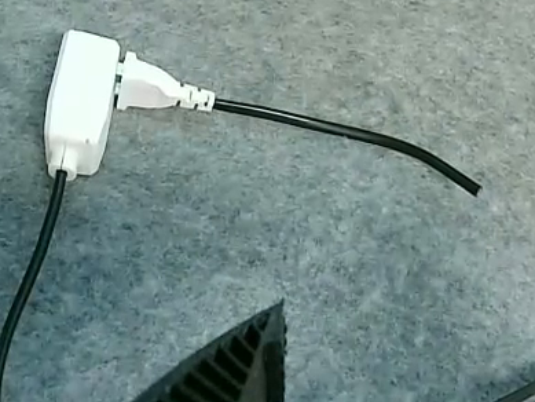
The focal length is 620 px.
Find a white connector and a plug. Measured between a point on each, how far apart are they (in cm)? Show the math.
White connector: at (146, 86), depth ≈ 30.9 cm
Plug: at (81, 90), depth ≈ 28.9 cm
Difference in the image plane ≈ 2.5 cm
Depth difference = 30.9 - 28.9 = 2.0 cm
Straight-line distance = sqrt(difference in the image plane^2 + depth difference^2) = sqrt(2.5^2 + 2.0^2) = 3.2 cm
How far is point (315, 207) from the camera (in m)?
0.31
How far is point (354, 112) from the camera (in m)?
0.34
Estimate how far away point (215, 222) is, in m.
0.30
